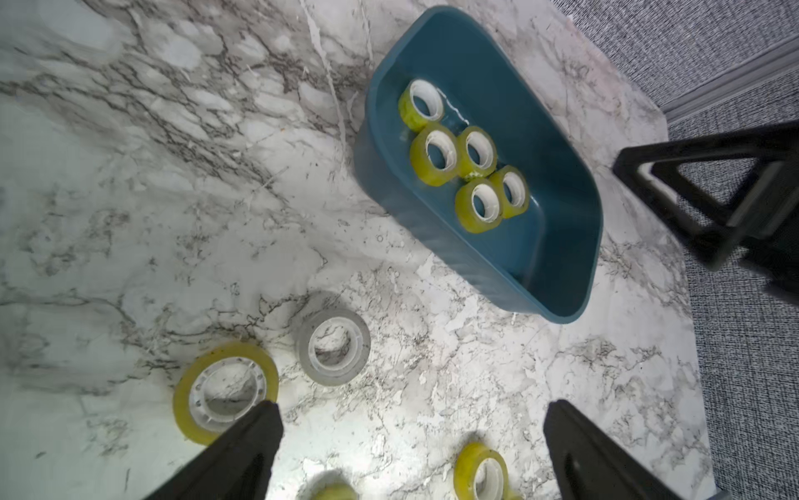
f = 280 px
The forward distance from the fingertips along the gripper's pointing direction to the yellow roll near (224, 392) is 1.9 in.
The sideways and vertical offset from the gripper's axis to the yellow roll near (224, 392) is 4.2 in to the left and 2.0 in down.
